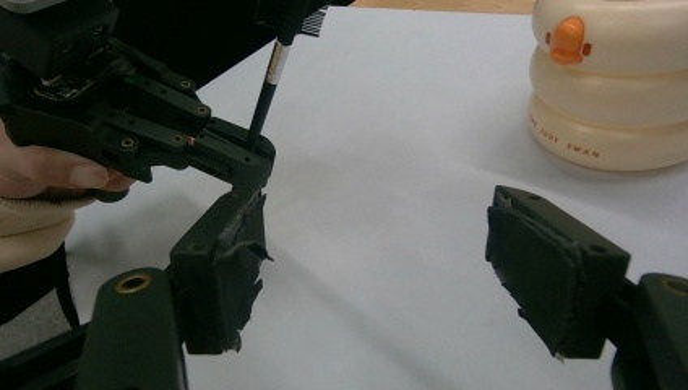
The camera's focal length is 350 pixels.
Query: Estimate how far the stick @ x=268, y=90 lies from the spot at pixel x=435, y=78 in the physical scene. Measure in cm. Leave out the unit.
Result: 23.4
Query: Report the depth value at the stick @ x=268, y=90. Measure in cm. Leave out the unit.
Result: 15.4
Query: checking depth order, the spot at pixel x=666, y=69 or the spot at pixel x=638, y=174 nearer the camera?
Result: spot at pixel x=666, y=69
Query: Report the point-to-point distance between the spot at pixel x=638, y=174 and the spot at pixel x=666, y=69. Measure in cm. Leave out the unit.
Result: 7.1
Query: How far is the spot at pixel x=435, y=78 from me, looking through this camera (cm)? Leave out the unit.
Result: 34.3
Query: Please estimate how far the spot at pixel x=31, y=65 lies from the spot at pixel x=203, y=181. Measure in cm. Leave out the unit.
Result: 19.7
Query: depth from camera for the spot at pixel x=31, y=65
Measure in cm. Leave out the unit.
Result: 16.0
